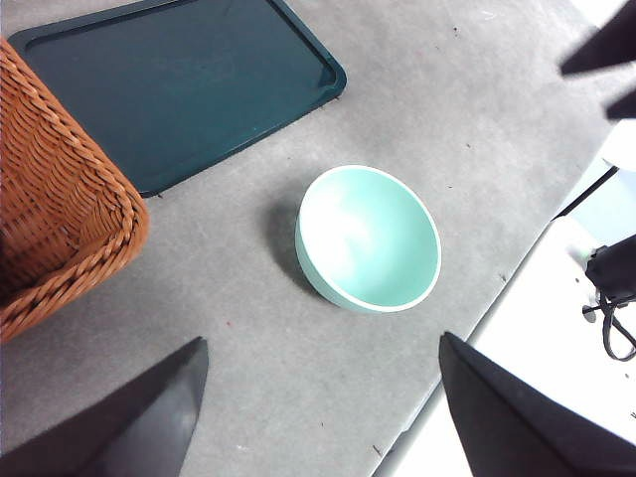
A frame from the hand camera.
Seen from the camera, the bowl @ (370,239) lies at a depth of 0.405 metres.
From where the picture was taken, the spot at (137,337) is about 0.295 metres away.
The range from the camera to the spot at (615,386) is 0.454 metres.
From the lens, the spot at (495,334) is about 0.421 metres away.
